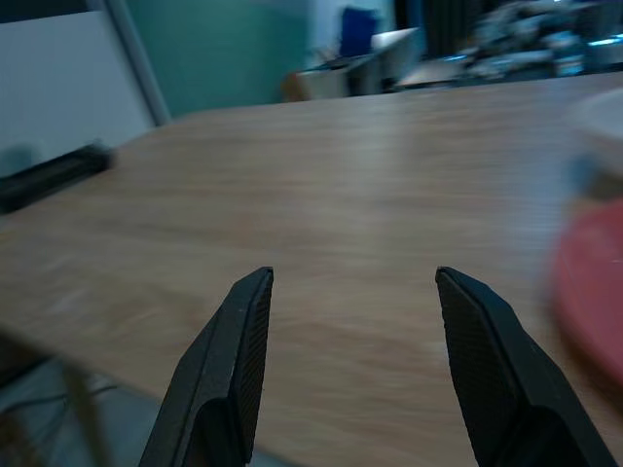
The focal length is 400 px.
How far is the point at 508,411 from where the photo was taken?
0.069m

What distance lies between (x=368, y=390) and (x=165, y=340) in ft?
0.442

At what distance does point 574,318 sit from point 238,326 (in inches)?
6.75

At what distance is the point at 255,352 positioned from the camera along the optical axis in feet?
0.268

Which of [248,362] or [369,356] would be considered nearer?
[248,362]

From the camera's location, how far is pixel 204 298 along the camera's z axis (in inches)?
11.01

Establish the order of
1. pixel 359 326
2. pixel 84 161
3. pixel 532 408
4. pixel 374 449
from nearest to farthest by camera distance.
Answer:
pixel 532 408, pixel 374 449, pixel 359 326, pixel 84 161

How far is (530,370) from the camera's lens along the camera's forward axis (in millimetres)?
70

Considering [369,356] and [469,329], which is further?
[369,356]

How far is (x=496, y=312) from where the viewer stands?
8.1 cm

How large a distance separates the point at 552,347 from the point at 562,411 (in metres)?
0.140

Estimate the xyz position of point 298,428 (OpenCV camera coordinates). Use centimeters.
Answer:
(-0.6, 9.1, 17.9)

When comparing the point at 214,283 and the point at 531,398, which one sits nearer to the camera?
the point at 531,398

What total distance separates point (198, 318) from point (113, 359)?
56mm

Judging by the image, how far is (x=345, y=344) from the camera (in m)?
0.216

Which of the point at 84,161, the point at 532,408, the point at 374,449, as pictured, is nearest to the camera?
the point at 532,408

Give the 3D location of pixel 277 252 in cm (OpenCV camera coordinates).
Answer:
(-2.7, 1.8, 31.2)

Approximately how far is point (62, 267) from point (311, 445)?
323mm

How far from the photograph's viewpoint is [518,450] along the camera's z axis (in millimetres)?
70

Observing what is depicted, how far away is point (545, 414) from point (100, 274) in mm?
360

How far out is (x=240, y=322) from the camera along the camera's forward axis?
0.080 m

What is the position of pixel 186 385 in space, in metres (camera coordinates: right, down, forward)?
(-0.022, 0.027, 0.068)

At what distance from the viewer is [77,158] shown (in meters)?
0.714
